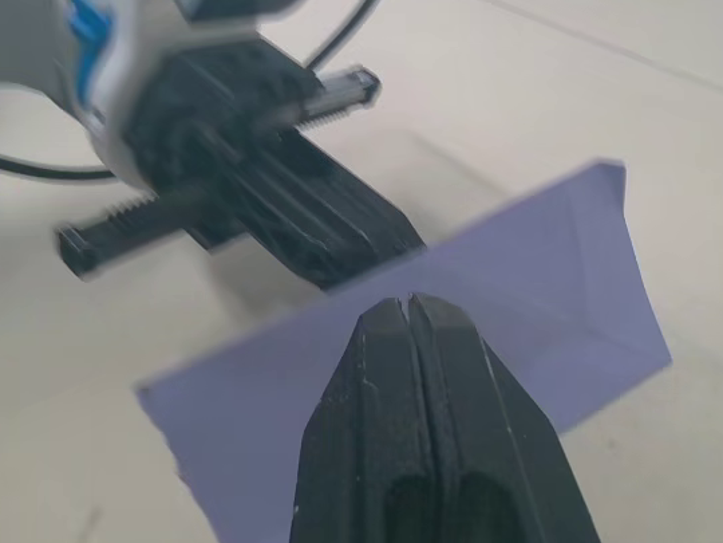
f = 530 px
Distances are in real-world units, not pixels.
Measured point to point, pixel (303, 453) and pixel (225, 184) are 9 centimetres apart.
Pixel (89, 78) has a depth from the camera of 17 centimetres.
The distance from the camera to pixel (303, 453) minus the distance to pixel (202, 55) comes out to -8 centimetres.
